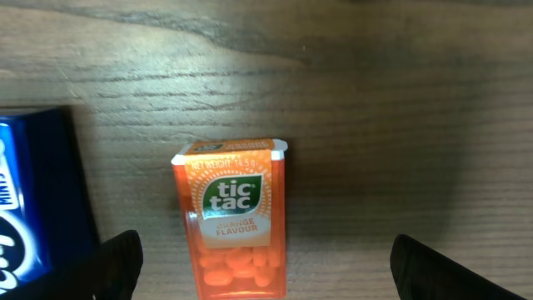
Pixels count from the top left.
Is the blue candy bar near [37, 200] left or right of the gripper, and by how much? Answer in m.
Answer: Left 0.078 meters
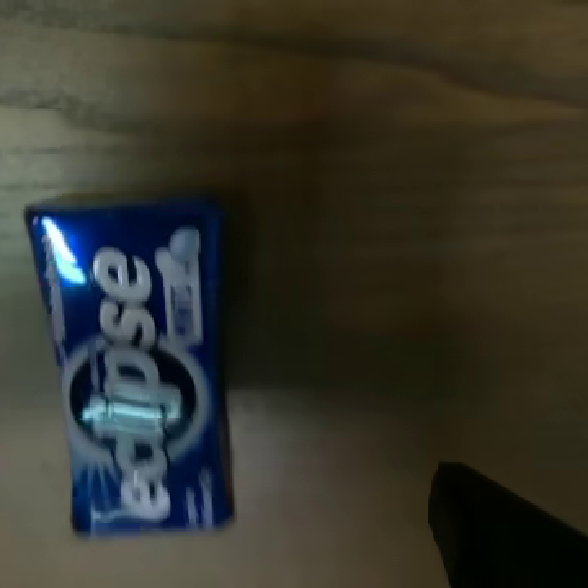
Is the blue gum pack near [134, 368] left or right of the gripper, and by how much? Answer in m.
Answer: Left 0.017 meters
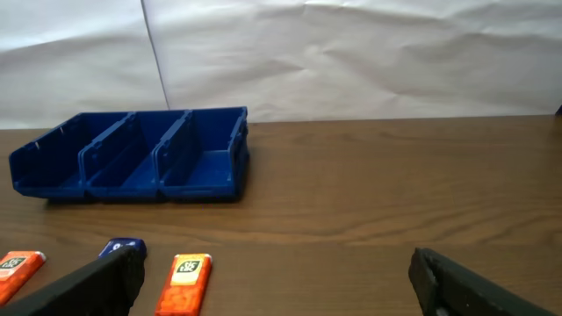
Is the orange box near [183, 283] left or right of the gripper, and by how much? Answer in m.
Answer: Left 0.093 meters
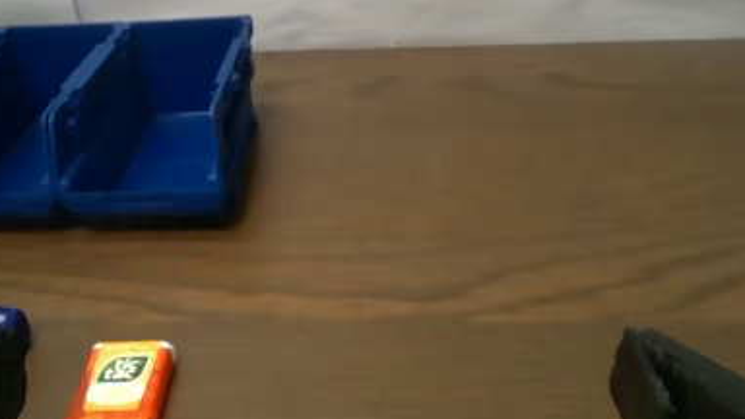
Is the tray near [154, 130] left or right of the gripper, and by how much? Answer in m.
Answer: Left 0.133 meters
